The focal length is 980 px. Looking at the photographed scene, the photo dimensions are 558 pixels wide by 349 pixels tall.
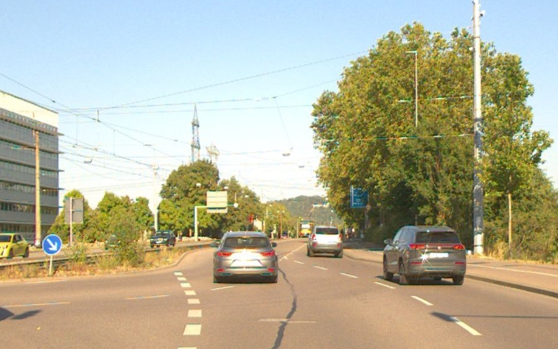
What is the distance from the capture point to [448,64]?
6266 cm

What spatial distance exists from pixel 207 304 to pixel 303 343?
21.8 feet

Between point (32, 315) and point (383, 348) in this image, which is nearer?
point (383, 348)

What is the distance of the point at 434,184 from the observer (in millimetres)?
58861

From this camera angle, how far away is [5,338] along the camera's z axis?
14.6 m

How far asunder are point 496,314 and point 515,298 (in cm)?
425

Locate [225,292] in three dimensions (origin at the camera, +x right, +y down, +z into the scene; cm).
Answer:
(-131, 278, 2432)

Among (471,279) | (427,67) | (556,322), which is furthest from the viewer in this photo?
(427,67)

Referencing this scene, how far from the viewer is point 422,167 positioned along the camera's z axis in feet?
195

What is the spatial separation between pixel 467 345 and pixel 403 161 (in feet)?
156

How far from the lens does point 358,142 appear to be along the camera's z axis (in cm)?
6930

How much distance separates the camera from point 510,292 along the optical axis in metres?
24.0

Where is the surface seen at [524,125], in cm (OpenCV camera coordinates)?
(1096, -210, 4338)

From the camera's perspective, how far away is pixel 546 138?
43241 mm

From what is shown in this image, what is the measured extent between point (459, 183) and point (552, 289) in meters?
35.3

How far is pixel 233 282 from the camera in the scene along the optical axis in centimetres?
2823

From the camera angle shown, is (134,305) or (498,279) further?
(498,279)

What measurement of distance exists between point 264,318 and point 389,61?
48218 millimetres

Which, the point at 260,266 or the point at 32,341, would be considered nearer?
the point at 32,341

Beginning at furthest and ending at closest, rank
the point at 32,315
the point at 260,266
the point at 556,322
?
the point at 260,266
the point at 32,315
the point at 556,322

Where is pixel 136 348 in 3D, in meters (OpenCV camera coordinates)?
(-1.88, 2.20, 13.12)

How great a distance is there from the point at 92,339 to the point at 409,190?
167ft

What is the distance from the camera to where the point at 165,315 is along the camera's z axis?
59.0ft
